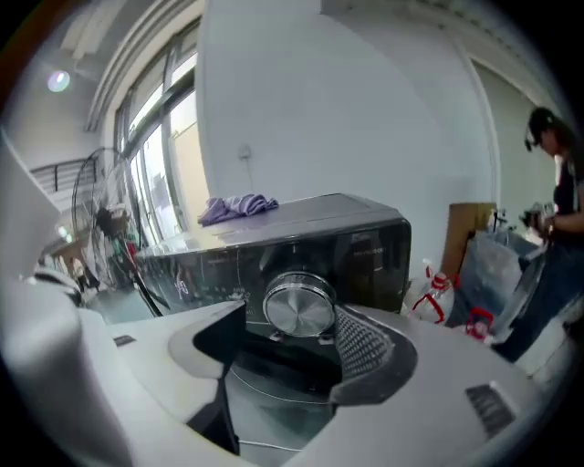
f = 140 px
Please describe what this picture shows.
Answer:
A two-fingered gripper is positioned around a round silver knob on the front of a dark appliance, with a purple cloth on top of the appliance, tall windows to the left and a person in a dark cap to the right.
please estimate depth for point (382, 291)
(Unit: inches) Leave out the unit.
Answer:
4
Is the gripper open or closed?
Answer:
Partly open, around the knob.
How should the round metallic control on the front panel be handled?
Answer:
It should be held gently by its outer rim and rotated without being pulled.
